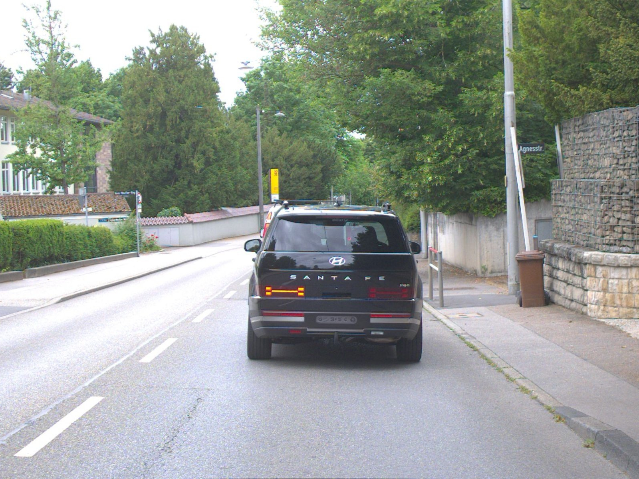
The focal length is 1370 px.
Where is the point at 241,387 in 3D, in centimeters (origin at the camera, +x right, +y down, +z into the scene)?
(-73, 137, 1273)

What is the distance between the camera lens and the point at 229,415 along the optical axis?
1087 cm

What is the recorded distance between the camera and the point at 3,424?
33.6 ft

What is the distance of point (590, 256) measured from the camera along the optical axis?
19.8 m

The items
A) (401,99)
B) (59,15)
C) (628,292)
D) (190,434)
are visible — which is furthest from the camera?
(59,15)

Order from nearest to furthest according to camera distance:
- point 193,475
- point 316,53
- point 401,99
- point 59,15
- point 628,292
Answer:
point 193,475, point 628,292, point 401,99, point 316,53, point 59,15

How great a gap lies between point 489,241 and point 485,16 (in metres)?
5.42

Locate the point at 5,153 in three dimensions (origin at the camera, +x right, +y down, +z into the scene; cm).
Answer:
(-1816, -493, 7900)

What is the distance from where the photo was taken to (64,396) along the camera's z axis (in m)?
11.7

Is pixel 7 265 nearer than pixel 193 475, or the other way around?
pixel 193 475

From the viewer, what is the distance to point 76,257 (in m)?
48.1

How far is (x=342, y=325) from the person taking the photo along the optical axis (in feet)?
45.2

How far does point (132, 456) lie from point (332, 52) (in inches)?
1020

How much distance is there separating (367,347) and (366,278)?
96 centimetres

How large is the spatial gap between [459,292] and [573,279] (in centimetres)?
659

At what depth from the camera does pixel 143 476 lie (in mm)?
8201

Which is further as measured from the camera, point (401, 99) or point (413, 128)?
point (413, 128)

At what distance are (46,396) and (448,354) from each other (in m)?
5.80

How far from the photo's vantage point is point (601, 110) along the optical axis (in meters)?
21.1

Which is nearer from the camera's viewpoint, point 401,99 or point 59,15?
point 401,99

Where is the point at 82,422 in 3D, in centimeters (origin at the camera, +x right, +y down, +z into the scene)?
(-178, 136, 1027)

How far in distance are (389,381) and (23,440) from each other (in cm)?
501

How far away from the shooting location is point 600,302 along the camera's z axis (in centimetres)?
1958
